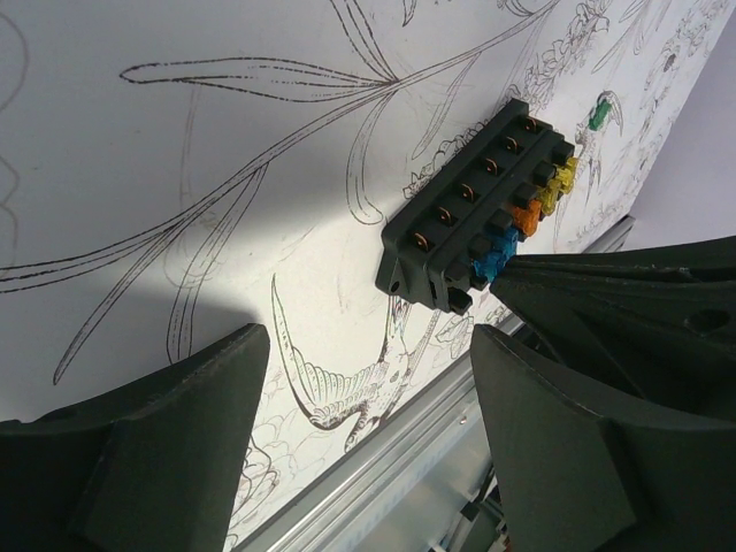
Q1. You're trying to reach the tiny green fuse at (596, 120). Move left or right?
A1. Right, that's it.

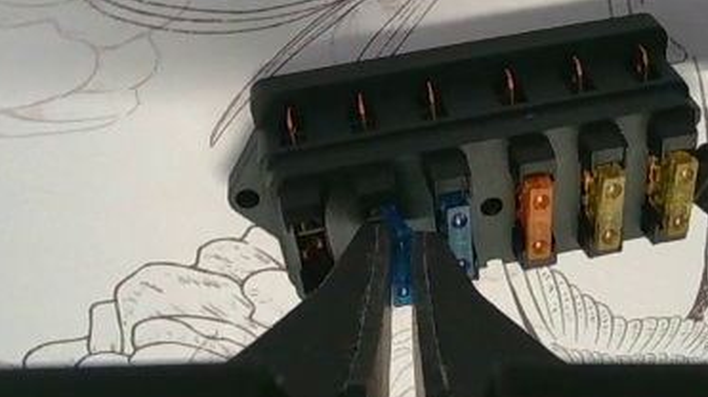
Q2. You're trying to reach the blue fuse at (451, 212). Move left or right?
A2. Right, that's it.

